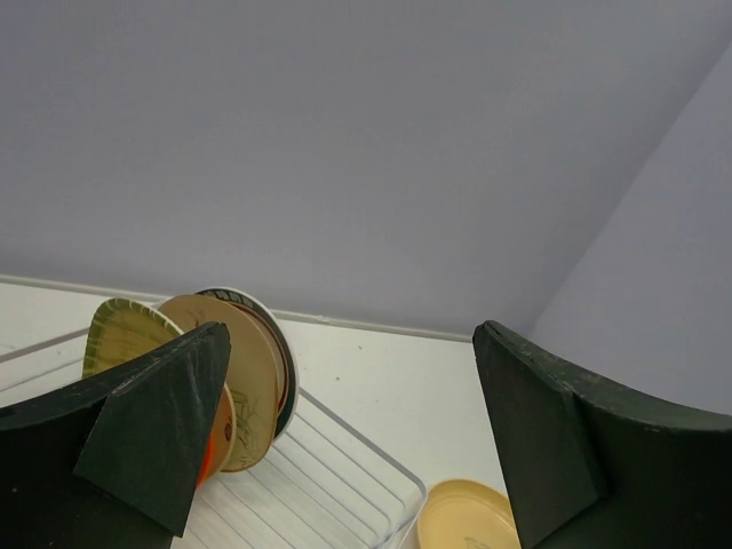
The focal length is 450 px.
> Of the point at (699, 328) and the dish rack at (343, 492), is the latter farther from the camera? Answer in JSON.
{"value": false}
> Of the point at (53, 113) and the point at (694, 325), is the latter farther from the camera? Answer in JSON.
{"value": true}
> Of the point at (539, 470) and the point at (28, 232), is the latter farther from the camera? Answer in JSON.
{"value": true}
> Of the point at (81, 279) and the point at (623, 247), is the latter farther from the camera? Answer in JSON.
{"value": true}
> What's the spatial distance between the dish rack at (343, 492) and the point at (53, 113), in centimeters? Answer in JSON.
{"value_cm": 61.5}
